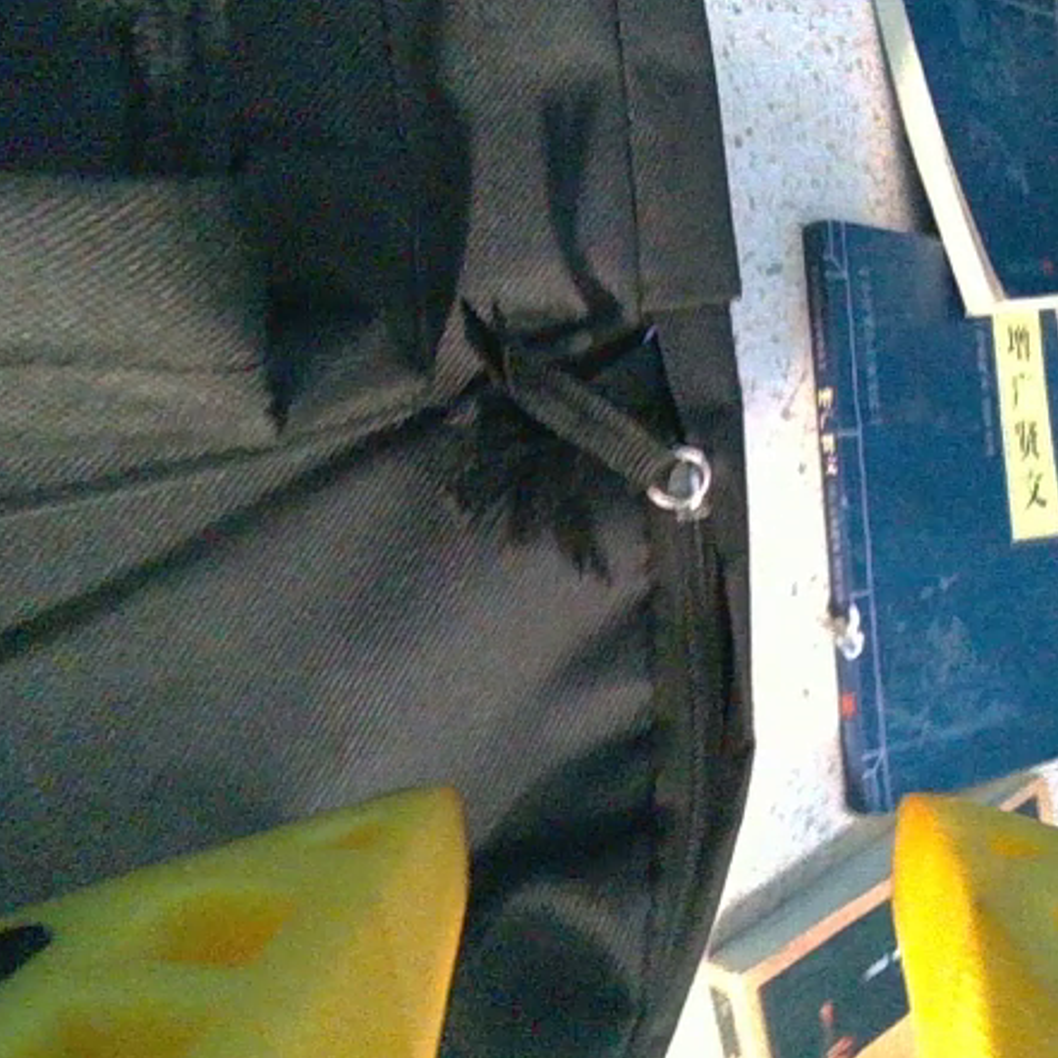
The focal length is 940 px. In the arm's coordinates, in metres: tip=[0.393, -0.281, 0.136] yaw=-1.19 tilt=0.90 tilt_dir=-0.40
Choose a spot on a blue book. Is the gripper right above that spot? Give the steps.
Blue book: pixel (953, 527)
Spot straight below the gripper: (343, 743)
Error right in the image ≈ 0.212 m
Error up in the image ≈ 0.050 m
Image right, in the arm's axes = (cos(yaw), sin(yaw)) = (cos(-1.19), sin(-1.19)) = (0.372, -0.928)
Image up, in the arm's axes = (-sin(yaw), cos(yaw)) = (0.928, 0.372)
Move = error right × image right + error up × image up = 0.212 × (0.372, -0.928) + 0.050 × (0.928, 0.372) = (0.125, -0.178) m
New position = tip + move = (0.393, -0.281) + (0.125, -0.178) = (0.518, -0.459) m
Length of the move = √(0.125² + (-0.178)²) = 0.218 m
Lined up (within 0.02 m)? 0.218 ≥ 0.02, so no
